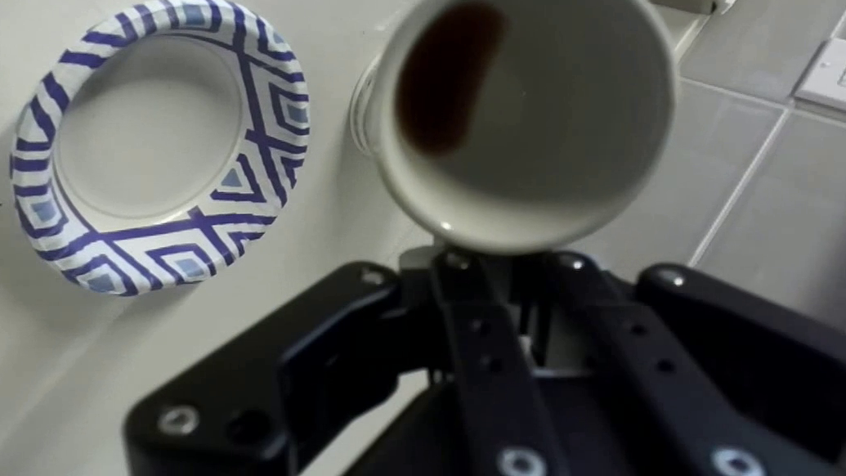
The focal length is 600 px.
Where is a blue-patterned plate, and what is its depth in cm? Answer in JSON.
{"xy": [121, 256], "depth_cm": 29.5}
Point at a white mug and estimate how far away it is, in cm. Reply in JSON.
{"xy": [513, 98], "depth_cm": 16.0}
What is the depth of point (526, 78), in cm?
15.6
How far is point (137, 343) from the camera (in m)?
0.359
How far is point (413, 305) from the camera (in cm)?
12.5
